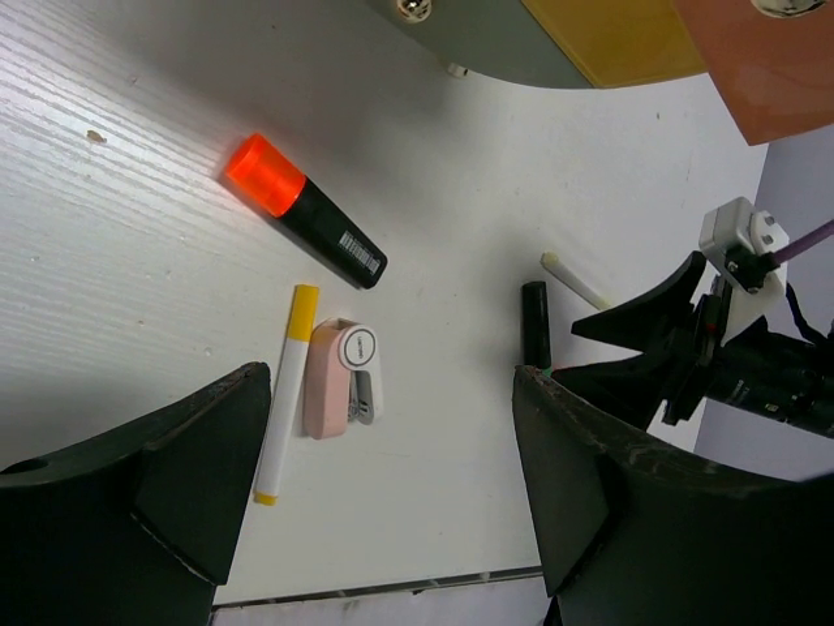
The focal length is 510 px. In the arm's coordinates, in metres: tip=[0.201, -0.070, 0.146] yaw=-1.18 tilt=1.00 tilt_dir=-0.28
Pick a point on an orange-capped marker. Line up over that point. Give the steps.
Orange-capped marker: at (258, 168)
Where the gripper would land: (200, 318)
Gap right in the picture ≈ 0.025 m
Gap up in the picture ≈ 0.071 m
Picture right, in the arm's axes = (cos(yaw), sin(yaw)) = (cos(-1.18), sin(-1.18)) = (0.381, -0.925)
Picture up, in the arm's axes = (-sin(yaw), cos(yaw)) = (0.925, 0.381)
Move = gap right * picture right + gap up * picture up = 0.025 * (0.381, -0.925) + 0.071 * (0.925, 0.381) = (0.075, 0.004) m
Goal = tip + move = (0.201, -0.070) + (0.075, 0.004) = (0.276, -0.066) m
Distance to move = sqrt(0.075^2 + 0.004^2) = 0.075 m
Lined up to begin with (within 0.02 m)? 0.075 >= 0.02, so no
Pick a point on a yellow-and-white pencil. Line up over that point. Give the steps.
Yellow-and-white pencil: at (302, 318)
Where the gripper would land: (200, 318)
Gap right in the picture ≈ 0.053 m
Gap up in the picture ≈ -0.006 m
Picture right, in the arm's axes = (cos(yaw), sin(yaw)) = (cos(-1.18), sin(-1.18)) = (0.381, -0.925)
Picture up, in the arm's axes = (-sin(yaw), cos(yaw)) = (0.925, 0.381)
Move = gap right * picture right + gap up * picture up = 0.053 * (0.381, -0.925) + (-0.006) * (0.925, 0.381) = (0.015, -0.051) m
Goal = tip + move = (0.201, -0.070) + (0.015, -0.051) = (0.216, -0.121) m
Distance to move = sqrt(0.015^2 + (-0.051)^2) = 0.053 m
Lined up to begin with (within 0.02 m)? 0.053 >= 0.02, so no
